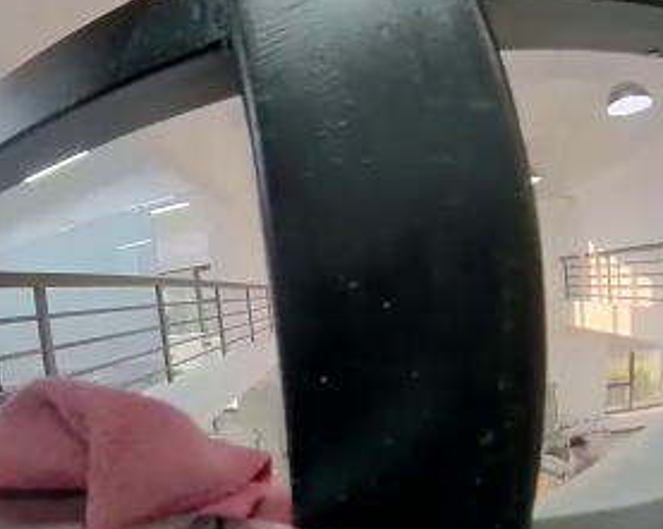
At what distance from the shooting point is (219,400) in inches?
114.26

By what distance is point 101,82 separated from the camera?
0.11 meters

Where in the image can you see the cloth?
(101, 455)

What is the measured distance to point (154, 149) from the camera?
2.86 meters

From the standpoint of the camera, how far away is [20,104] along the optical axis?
113mm

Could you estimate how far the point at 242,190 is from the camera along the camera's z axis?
5550 millimetres

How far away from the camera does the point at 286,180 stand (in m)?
0.12

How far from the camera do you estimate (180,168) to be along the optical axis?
3371mm

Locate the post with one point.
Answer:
(362, 168)

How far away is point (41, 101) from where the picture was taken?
11.2 cm
